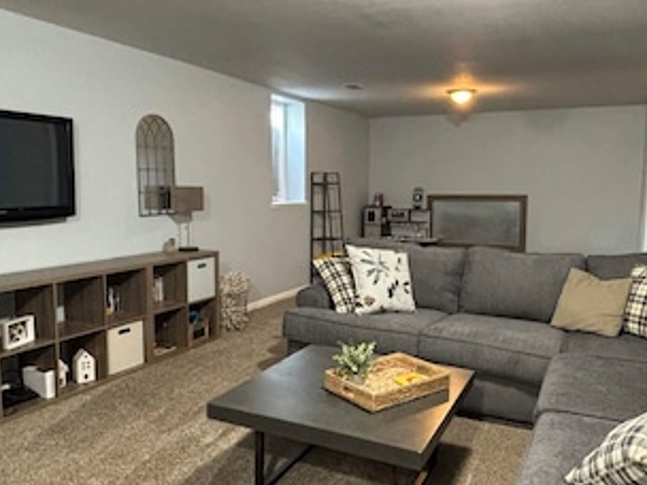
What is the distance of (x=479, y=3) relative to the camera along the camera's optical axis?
2935 millimetres

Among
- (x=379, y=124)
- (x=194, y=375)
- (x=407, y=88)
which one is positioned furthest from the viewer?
(x=379, y=124)

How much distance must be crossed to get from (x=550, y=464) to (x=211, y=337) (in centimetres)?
328

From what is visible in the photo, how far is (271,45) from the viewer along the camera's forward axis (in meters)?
3.88

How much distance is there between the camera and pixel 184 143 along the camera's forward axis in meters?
4.61

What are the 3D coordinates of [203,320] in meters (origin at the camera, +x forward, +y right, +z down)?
(4.49, -0.96, 0.63)

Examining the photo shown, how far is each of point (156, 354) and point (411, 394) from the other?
2.38 m

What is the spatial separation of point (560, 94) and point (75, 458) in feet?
18.4

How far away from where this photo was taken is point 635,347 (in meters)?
2.72

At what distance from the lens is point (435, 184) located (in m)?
7.66

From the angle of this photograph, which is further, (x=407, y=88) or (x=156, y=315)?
(x=407, y=88)

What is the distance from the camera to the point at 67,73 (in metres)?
3.65

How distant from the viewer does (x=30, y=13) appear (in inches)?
131

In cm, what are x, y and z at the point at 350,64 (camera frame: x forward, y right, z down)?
(445, 23, -146)

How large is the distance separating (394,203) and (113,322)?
5.08 metres

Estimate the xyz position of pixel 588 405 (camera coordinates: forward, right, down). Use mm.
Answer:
(2034, 1017, 621)

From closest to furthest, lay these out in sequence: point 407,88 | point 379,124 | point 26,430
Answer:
point 26,430, point 407,88, point 379,124

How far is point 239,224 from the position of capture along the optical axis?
529 cm

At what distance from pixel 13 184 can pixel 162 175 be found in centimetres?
128

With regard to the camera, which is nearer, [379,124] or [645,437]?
[645,437]

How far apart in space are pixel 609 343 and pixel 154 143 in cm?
349

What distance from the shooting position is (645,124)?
641 centimetres
